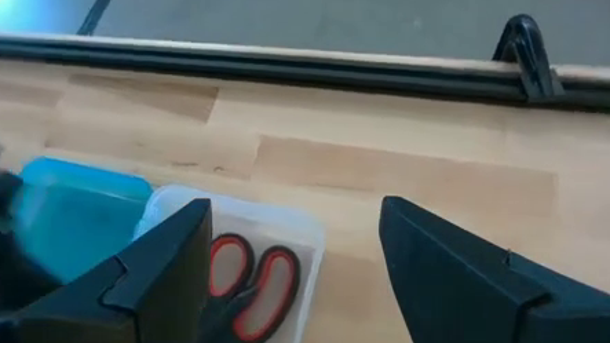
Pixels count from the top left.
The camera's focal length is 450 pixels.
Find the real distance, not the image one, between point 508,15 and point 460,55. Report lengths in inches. 9.2 in
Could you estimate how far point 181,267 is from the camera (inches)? 2.9 in
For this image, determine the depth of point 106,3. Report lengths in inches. 71.5 in
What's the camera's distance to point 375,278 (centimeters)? 31.7 cm
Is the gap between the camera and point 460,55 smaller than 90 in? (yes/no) yes
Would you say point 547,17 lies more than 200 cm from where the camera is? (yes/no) no
